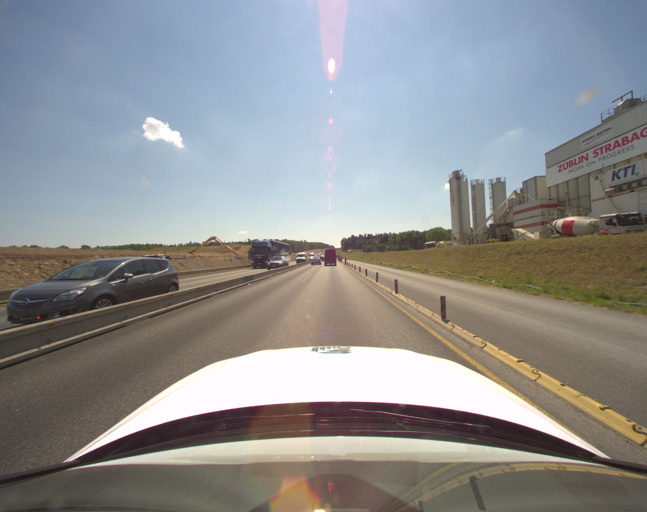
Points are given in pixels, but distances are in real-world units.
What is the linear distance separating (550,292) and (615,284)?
7.12ft

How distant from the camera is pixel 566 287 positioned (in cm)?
1082

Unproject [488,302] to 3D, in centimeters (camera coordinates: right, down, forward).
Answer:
(508, 150, 767)

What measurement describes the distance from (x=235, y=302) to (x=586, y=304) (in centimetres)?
1176

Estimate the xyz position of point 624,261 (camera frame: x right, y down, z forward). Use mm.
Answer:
(12635, 274, 10312)

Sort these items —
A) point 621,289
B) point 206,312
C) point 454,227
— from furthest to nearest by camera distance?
point 454,227 → point 621,289 → point 206,312

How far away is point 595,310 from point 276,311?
28.2 feet

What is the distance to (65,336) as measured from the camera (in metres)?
4.28

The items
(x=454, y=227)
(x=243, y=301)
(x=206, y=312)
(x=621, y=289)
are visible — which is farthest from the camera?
(x=454, y=227)

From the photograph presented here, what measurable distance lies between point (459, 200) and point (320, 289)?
51.8 metres

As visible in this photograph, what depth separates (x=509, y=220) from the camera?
48212 mm

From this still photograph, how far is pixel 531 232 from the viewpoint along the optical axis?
3580 cm

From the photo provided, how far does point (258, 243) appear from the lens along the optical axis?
34.4 m

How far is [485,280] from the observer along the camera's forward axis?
1399 centimetres

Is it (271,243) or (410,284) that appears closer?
(410,284)

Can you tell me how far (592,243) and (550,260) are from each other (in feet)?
6.17

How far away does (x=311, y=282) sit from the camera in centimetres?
1411

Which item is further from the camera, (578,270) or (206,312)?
(578,270)

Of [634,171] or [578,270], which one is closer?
[578,270]

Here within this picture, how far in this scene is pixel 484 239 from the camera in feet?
192

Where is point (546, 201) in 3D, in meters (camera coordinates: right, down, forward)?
(33.45, -7.97, 37.13)

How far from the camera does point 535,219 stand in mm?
38491

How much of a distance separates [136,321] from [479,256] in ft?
76.5
